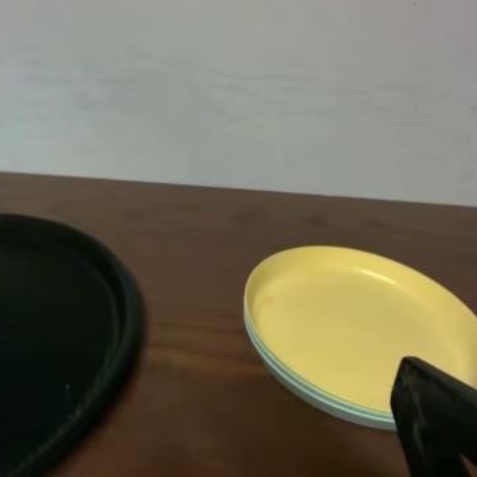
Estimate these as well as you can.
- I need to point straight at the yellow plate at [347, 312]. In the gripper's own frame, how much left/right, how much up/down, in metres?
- right by 0.145 metres; down by 0.139 metres
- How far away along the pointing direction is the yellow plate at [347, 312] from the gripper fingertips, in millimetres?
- 235 millimetres
